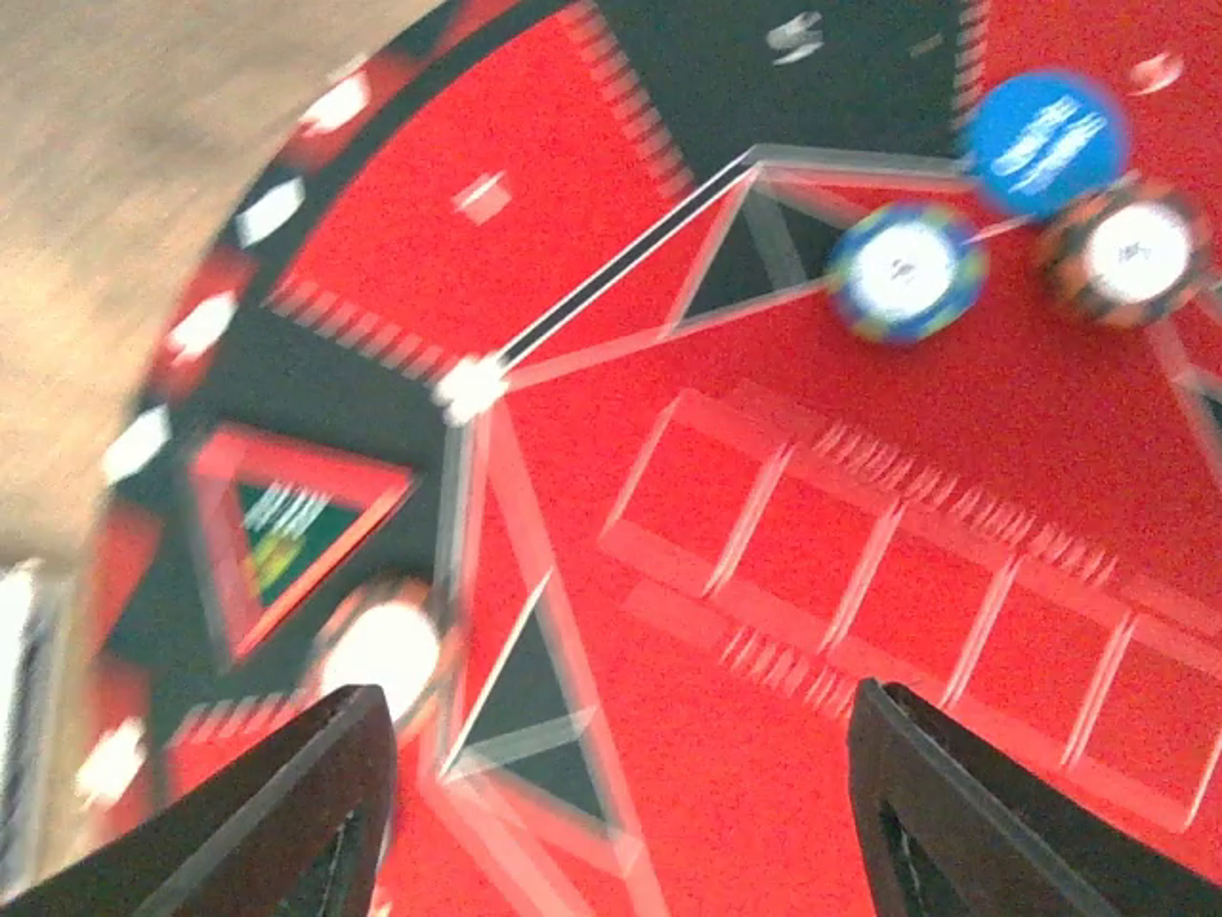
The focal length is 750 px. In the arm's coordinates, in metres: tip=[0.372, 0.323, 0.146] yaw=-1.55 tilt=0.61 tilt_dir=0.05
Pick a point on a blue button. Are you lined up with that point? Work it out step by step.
Blue button: pixel (1043, 134)
Where the gripper would land if lowered straight down: (626, 648)
Gap right in the picture ≈ 0.131 m
Gap up in the picture ≈ 0.157 m
Picture right, in the arm's axes = (cos(yaw), sin(yaw)) = (cos(-1.55), sin(-1.55)) = (0.021, -1.000)
Picture up, in the arm's axes = (-sin(yaw), cos(yaw)) = (1.000, 0.021)
Move = gap right × picture right + gap up × picture up = 0.131 × (0.021, -1.000) + 0.157 × (1.000, 0.021) = (0.160, -0.128) m
Target = tip + move = (0.372, 0.323) + (0.160, -0.128) = (0.532, 0.195) m
Length of the move = √(0.160² + (-0.128)²) = 0.205 m
Lined up (within 0.02 m)? 0.205 ≥ 0.02, so no
